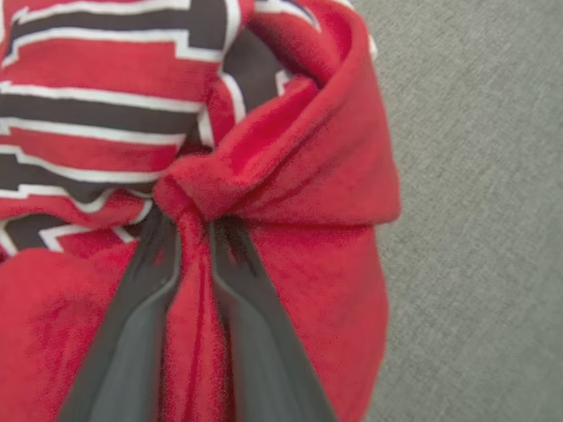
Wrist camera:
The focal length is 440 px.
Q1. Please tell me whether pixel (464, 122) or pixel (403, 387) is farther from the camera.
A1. pixel (464, 122)

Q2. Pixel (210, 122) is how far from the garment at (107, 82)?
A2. 23mm

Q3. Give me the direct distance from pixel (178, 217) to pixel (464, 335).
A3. 105mm

